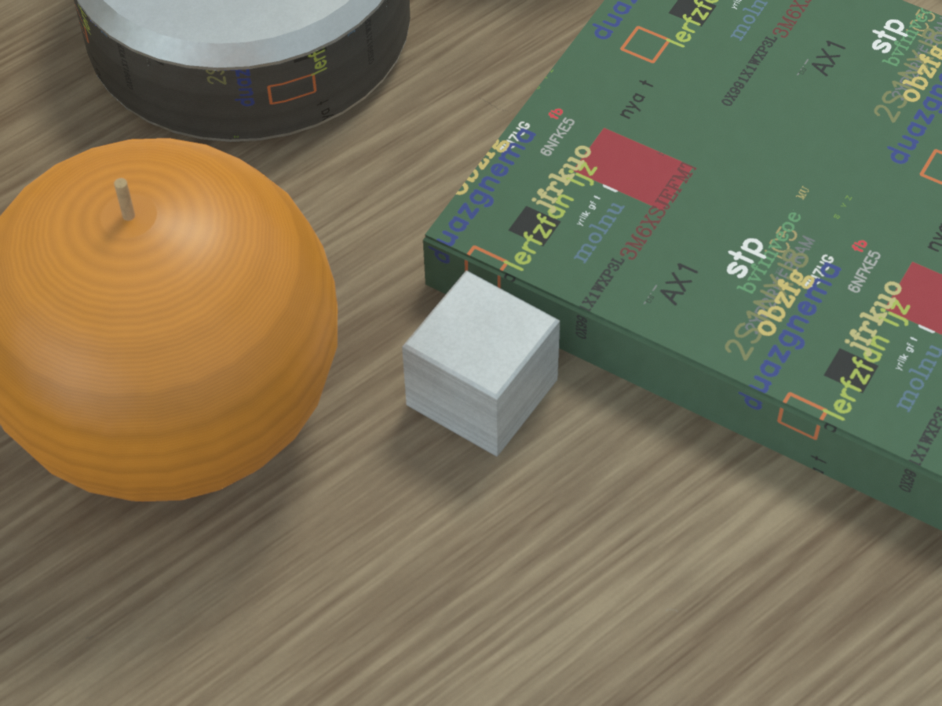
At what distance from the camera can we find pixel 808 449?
0.427 m

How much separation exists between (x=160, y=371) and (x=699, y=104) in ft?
0.528

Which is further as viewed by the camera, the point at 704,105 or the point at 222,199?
the point at 704,105

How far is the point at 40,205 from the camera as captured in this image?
1.284 ft

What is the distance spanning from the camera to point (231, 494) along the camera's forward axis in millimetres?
430

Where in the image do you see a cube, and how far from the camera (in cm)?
[481,362], 41.9 cm

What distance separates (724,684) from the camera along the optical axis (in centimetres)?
40.3

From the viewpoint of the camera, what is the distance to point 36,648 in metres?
0.410

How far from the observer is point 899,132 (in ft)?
1.520

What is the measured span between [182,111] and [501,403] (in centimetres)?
12.0

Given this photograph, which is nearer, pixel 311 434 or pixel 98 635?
pixel 98 635

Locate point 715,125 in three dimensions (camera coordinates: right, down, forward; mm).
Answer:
(59, -55, 465)

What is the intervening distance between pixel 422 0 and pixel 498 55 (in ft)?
0.093

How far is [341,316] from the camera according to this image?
0.458m

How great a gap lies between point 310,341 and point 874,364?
125 millimetres

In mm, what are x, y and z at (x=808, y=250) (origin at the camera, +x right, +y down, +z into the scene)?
(77, -23, 444)

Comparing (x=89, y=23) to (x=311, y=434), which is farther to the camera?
(x=89, y=23)

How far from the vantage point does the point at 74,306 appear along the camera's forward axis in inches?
14.86
